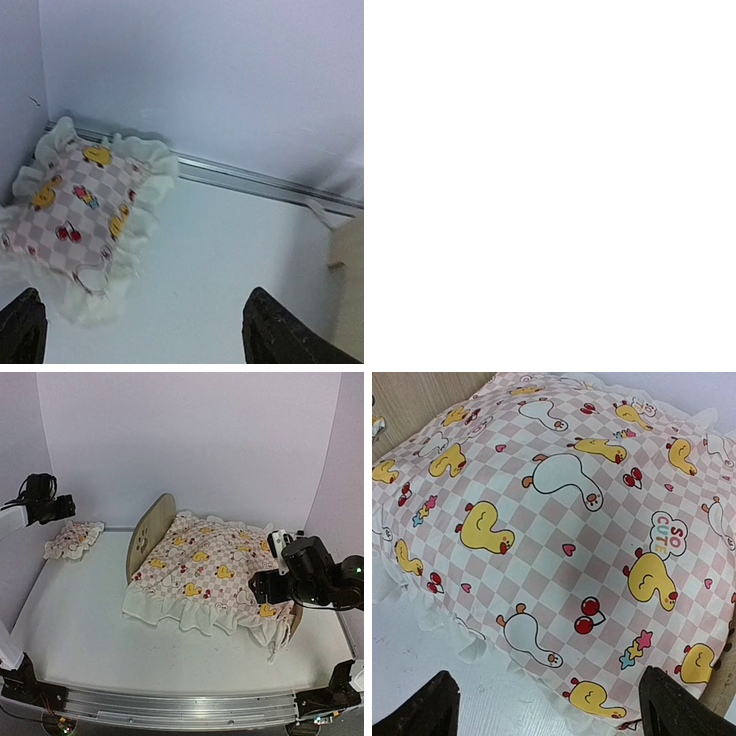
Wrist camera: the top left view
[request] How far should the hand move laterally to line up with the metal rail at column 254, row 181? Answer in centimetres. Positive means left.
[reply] -18.4
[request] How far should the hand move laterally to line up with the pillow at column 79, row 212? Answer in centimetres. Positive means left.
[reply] 7.3
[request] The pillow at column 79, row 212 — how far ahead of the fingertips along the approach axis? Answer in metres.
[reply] 0.183
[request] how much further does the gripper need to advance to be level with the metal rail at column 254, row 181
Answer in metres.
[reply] 0.342
